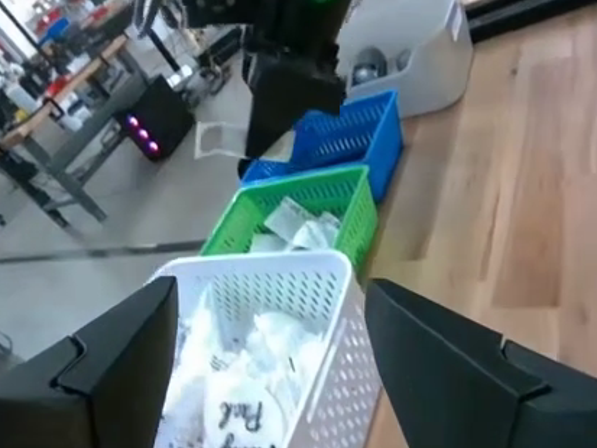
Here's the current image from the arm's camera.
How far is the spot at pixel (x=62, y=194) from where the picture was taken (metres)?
3.594

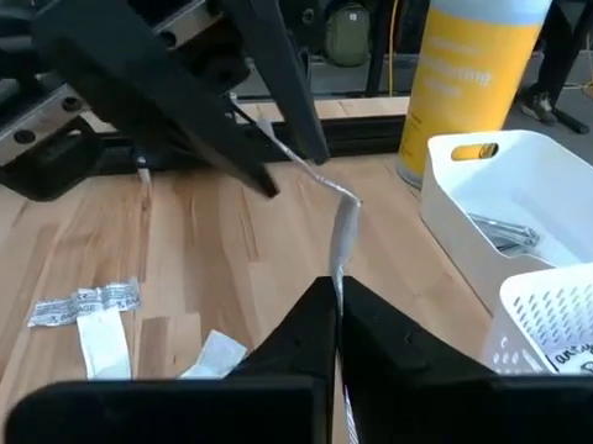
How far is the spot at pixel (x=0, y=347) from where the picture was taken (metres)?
0.291

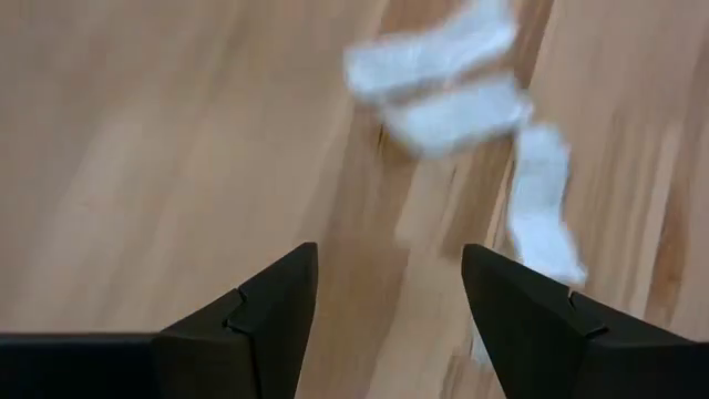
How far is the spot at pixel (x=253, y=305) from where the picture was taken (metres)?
0.068

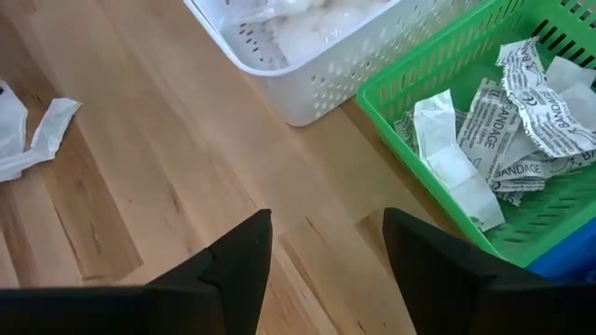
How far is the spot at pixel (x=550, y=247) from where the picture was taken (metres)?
0.126

